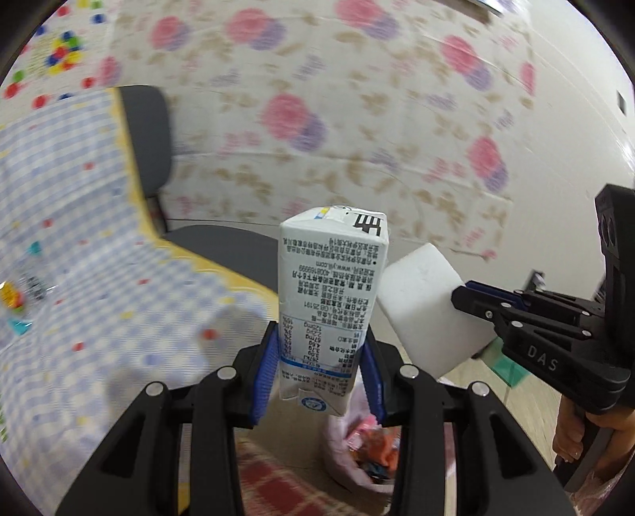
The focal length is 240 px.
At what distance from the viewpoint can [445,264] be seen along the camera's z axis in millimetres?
186

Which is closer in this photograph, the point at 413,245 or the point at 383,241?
the point at 383,241

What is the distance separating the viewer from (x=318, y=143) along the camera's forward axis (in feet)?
1.630

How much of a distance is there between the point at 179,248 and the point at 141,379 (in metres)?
0.268

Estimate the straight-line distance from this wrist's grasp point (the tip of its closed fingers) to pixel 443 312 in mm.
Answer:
106

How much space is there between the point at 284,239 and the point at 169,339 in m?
0.212

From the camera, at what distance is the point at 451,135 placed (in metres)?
0.452

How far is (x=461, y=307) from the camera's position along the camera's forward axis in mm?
159

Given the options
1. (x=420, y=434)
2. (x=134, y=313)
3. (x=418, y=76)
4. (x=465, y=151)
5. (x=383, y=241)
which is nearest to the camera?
(x=420, y=434)

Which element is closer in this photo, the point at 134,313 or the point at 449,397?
the point at 449,397

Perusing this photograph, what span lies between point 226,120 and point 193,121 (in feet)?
0.303

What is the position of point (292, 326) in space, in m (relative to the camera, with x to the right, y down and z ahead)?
(-0.010, 0.025, 0.101)

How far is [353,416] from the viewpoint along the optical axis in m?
0.476

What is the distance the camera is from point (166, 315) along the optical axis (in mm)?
248

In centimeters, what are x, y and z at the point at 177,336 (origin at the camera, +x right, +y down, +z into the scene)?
(-14.9, 7.3, 22.4)

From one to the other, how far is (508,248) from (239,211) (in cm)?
80.1

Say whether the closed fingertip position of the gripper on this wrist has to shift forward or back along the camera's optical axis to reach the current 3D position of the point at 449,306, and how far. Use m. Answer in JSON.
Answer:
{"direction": "forward", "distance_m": 0.040}

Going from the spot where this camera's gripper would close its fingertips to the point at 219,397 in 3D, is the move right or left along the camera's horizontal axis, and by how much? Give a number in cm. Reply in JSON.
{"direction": "left", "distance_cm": 2.9}

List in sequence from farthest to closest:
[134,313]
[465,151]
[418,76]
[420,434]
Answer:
[465,151] > [418,76] > [134,313] > [420,434]

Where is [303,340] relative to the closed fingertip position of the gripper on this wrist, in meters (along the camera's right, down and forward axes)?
(-0.005, -0.004, -0.028)

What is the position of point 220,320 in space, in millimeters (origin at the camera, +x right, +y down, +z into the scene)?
(-107, 58, 254)

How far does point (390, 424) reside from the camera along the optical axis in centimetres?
6.3

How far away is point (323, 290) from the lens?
0.297 feet

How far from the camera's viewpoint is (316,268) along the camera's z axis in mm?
88

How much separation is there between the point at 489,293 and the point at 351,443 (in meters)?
0.472

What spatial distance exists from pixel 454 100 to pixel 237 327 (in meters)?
0.627

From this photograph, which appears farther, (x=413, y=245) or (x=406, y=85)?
(x=413, y=245)
